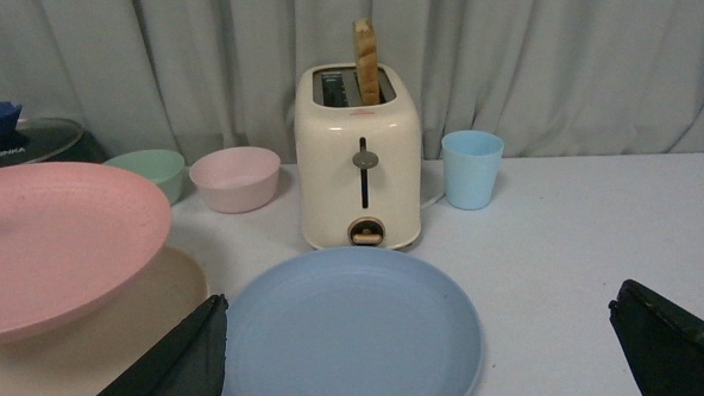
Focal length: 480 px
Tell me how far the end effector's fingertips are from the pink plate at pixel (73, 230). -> approx. 40.7 cm
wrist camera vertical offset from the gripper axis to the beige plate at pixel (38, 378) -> down: 26.0 cm
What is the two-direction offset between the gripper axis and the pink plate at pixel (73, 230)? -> left: 26.3 cm, down: 16.6 cm
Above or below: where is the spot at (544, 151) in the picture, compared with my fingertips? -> above
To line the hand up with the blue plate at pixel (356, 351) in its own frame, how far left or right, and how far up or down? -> left: 1.5 cm, down: 25.7 cm
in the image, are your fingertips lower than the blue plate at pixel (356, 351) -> no
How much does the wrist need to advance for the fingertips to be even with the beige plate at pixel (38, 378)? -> approx. 18.2 cm
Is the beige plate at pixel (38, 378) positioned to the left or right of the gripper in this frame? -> left
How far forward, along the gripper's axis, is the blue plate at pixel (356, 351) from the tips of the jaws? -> approx. 21.1 cm
